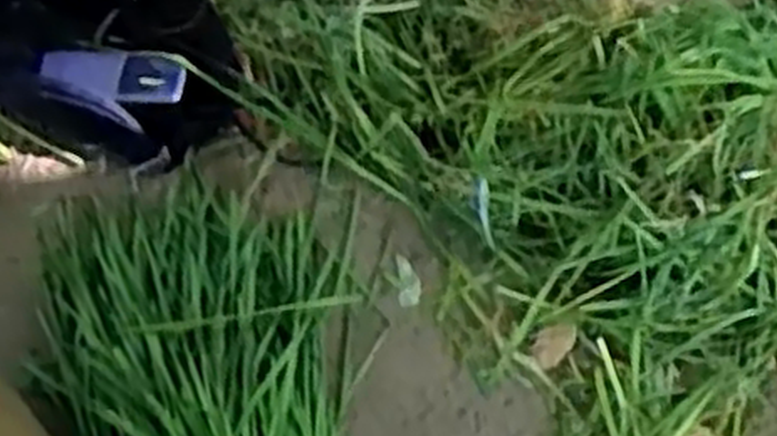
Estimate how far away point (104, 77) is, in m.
0.959
